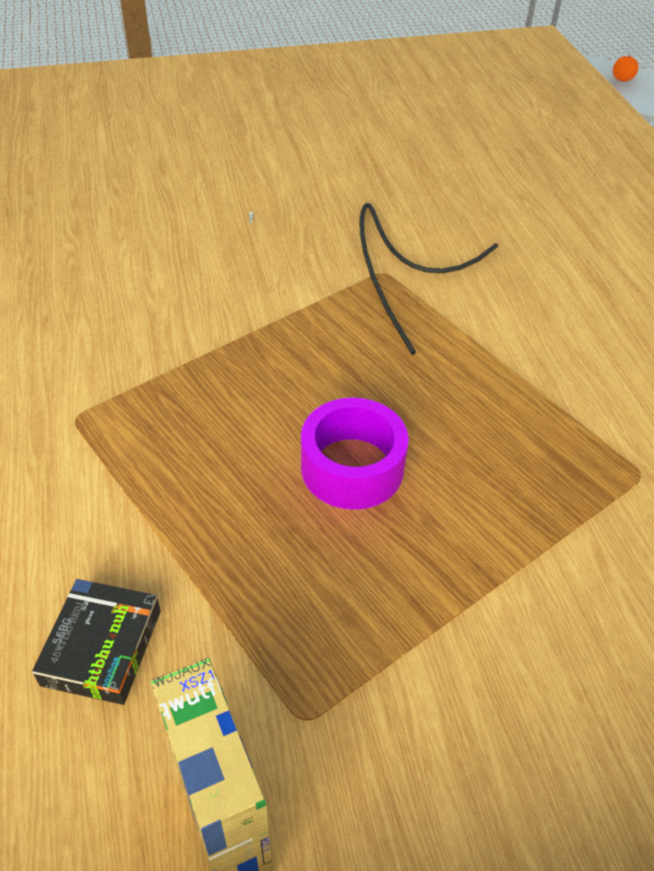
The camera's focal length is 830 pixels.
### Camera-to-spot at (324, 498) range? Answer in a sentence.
The spot at (324, 498) has a depth from the camera of 790 mm.

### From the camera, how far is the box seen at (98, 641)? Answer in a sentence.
The distance between the lens and the box seen at (98, 641) is 665 mm.

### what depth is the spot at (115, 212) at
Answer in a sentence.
In this image, the depth of the spot at (115, 212) is roughly 1112 mm.

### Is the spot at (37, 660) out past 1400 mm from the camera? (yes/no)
no

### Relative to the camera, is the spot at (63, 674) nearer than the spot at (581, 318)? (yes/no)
yes

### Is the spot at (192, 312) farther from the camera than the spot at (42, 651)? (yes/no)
yes

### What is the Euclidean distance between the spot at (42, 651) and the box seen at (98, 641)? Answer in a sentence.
A straight line from the spot at (42, 651) to the box seen at (98, 641) would be 44 mm long.

